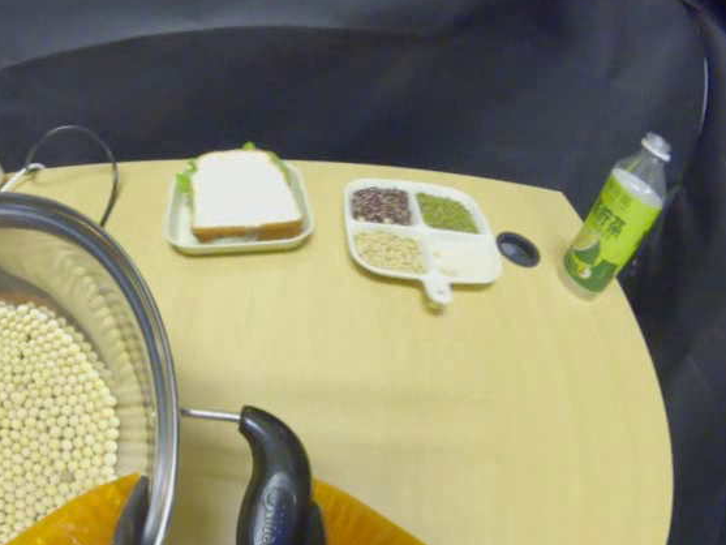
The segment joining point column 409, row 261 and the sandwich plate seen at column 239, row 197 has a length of 18.2cm.
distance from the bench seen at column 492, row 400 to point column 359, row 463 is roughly 12.8cm
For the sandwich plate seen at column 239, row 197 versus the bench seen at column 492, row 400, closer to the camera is the bench.
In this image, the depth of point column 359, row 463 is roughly 27.3cm.
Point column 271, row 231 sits 39.5cm from the camera.
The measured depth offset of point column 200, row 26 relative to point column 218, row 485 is 21.8cm.
